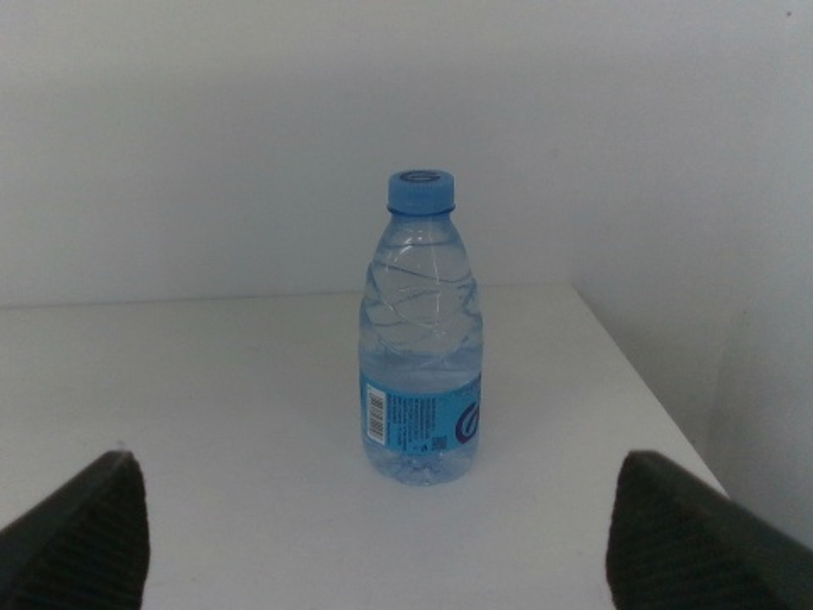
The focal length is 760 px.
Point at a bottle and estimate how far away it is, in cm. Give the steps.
Position in the image: (419, 348)
Edges: (420, 170), (420, 483)
Size in the image = 483 - 170 = 313 px
Physical size ~ 17.0 cm
Depth = focal length * physical size / size in the image = 760 * 17.0 / 313 = 41.3 cm
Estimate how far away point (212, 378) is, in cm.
53.6
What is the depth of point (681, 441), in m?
0.456
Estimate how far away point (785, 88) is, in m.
0.572
